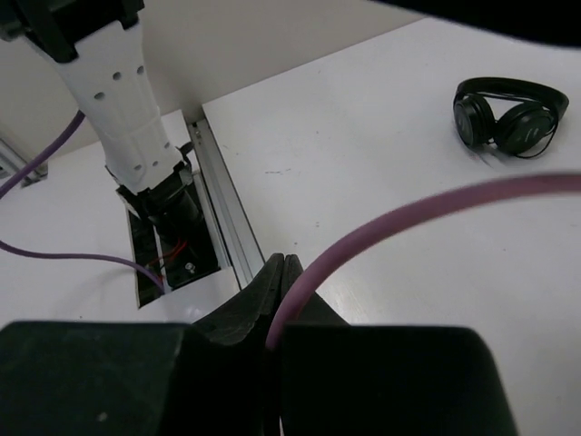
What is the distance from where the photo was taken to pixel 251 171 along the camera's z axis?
0.570 m

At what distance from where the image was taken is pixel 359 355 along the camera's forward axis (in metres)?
0.032

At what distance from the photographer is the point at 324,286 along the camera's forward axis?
42.5 centimetres

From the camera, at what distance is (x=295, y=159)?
568 millimetres

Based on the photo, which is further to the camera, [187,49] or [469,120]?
[187,49]

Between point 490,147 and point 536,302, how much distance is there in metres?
0.237

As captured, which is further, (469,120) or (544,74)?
(544,74)

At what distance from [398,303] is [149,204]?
30.8cm

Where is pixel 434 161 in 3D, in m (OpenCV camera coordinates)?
(0.197, -0.078, 0.515)

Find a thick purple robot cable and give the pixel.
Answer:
(408, 218)

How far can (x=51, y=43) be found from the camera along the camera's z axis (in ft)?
0.655

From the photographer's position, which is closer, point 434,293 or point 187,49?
point 434,293

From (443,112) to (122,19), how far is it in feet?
1.618

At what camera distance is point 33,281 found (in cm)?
51.2

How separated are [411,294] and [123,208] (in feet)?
1.479

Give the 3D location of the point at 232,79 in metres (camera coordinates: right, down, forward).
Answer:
(-0.130, -0.269, 0.704)

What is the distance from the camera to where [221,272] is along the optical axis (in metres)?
0.455

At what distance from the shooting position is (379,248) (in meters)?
0.444
